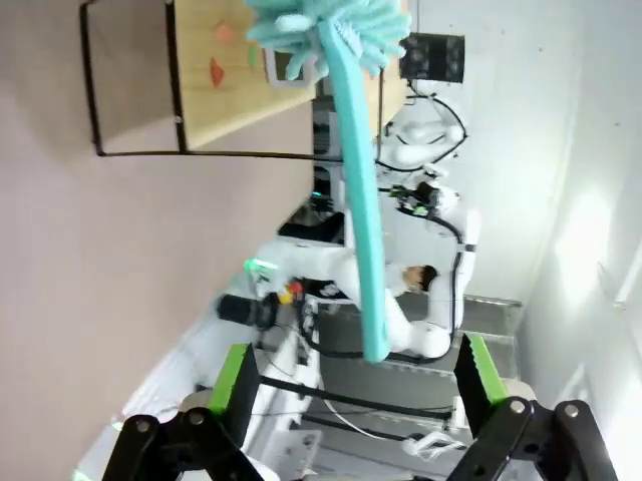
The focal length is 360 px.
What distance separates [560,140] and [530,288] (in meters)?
1.792

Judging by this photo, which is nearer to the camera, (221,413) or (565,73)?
(221,413)

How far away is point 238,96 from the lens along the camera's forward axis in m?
0.426

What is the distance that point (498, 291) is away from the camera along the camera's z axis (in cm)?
404.4

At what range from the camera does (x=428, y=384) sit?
10.610 ft

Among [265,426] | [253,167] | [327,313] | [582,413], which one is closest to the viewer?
[582,413]

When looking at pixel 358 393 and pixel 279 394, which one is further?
pixel 358 393

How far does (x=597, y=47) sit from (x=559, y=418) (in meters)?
3.481

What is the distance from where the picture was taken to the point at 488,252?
3.838 m

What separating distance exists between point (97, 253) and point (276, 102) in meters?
0.343

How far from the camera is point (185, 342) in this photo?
0.881 m

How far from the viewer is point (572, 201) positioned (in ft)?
9.229

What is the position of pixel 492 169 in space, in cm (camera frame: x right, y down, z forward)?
(172.4, -77.8, 337.2)

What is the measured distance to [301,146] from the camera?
1.081 meters

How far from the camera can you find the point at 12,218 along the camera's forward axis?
293mm

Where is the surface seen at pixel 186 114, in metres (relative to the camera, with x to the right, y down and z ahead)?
(-0.140, -0.135, 0.340)

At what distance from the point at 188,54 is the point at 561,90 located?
11.815 ft
